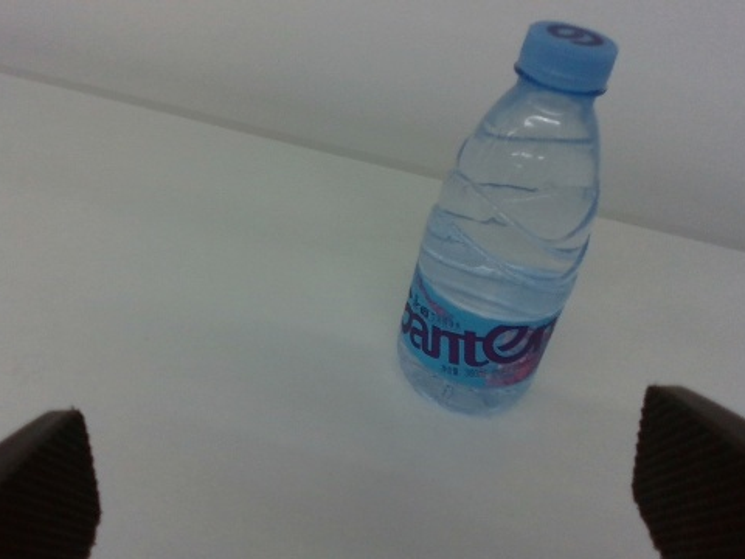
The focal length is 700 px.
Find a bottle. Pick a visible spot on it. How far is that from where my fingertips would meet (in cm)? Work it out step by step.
Where the fingertips would meet: at (371, 472), depth ≈ 11.9 cm
Bottle: at (503, 247), depth ≈ 25.6 cm
Forward = object depth − fingertip depth = 25.6 − 11.9 = 13.7 cm
Right of the fingertips ≈ 5.7 cm
Down from the fingertips ≈ -4.5 cm
Distance = √(forward² + right² + down²) = √(13.7² + 5.7² + (-4.5)²) = 15.5 cm
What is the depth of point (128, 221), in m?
0.409
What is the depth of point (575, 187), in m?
0.248
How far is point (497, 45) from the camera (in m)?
0.507
